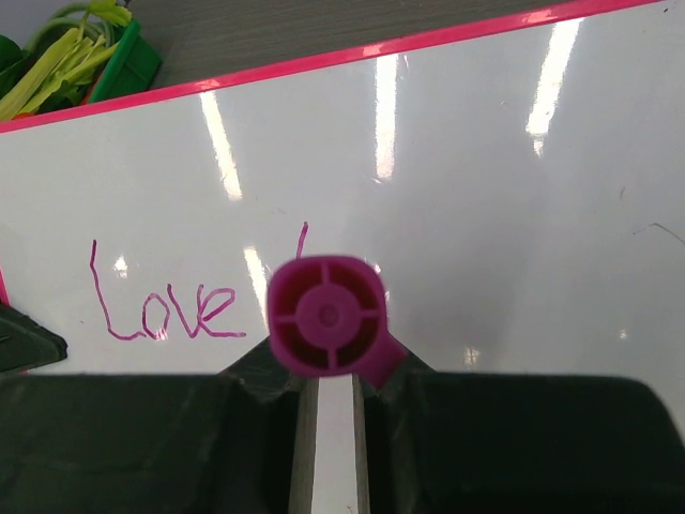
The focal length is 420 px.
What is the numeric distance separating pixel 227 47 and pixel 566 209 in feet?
1.656

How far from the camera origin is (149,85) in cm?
57.6

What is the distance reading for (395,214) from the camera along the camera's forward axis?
7.23 inches

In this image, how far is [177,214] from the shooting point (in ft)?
0.726

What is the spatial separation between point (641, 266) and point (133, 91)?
600 millimetres

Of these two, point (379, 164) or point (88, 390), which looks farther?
point (379, 164)

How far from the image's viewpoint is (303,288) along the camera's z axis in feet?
0.216

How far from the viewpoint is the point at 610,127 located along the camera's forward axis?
0.500 feet

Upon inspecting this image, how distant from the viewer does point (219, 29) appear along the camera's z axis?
553 millimetres

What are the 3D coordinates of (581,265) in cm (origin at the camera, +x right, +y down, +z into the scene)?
(9.4, 0.3, 16.4)

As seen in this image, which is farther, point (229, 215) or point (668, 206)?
point (229, 215)

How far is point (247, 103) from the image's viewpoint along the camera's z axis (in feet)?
0.641

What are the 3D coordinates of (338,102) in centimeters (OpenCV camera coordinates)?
(-0.2, -6.7, 18.2)

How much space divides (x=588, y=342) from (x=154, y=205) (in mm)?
218

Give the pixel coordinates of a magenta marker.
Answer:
[326, 314]

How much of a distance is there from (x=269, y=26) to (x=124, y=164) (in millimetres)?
368

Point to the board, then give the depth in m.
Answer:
[502,161], 0.166 m

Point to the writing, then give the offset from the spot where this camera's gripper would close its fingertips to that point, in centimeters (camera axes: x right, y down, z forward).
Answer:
(161,313), offset (-10.2, 1.4, 8.9)

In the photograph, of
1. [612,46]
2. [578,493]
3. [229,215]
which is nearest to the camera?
[578,493]

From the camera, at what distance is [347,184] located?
188 mm
